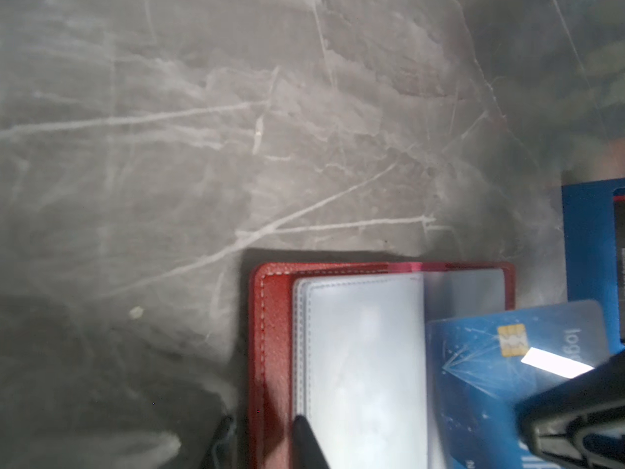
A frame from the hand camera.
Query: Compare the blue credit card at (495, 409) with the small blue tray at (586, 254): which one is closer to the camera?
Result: blue credit card
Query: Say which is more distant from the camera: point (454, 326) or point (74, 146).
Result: point (454, 326)
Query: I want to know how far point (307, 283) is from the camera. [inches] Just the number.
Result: 4.1
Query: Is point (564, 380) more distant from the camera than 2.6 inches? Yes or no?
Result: yes
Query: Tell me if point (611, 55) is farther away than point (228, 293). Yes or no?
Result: yes
